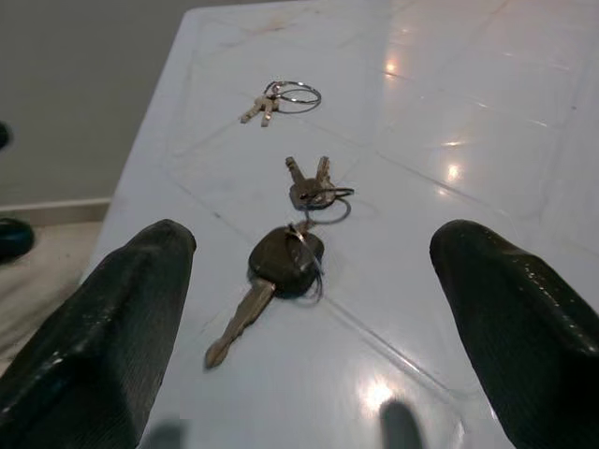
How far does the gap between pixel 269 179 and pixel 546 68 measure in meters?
0.301

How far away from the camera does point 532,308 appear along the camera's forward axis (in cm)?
6.6

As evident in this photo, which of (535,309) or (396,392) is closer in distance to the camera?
(535,309)

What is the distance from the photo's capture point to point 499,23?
0.459 m

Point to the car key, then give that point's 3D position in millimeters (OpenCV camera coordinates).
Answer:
(281, 261), at (-8, 19, 184)

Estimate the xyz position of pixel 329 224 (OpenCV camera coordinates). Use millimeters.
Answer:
(18, 1, 214)

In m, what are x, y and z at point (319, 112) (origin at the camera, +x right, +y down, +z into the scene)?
(0.018, -0.089, 0.309)

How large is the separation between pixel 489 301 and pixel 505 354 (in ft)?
0.033

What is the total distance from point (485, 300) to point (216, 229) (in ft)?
0.531

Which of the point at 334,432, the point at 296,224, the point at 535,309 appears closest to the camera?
the point at 535,309

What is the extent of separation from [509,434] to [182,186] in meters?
0.219

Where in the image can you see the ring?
(283,95)

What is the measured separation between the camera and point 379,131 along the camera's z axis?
0.285 m

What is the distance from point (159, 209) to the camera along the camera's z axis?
232 mm

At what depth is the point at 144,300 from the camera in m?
0.070

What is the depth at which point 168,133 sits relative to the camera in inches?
11.80

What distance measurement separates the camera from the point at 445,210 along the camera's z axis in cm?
21.8

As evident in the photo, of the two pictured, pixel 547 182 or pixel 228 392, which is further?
pixel 547 182

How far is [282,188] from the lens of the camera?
0.787ft
